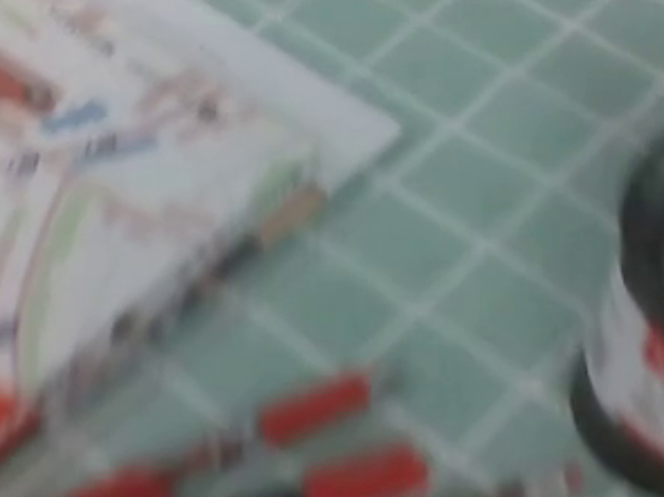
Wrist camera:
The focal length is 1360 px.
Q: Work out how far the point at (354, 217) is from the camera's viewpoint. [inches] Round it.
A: The camera is 20in from the point at (354, 217).
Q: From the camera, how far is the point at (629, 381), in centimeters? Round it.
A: 42cm from the camera.
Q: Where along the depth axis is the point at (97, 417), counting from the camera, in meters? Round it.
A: It's roughly 0.46m from the lens.
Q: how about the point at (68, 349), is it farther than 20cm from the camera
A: yes
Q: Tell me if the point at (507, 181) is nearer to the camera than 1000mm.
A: yes
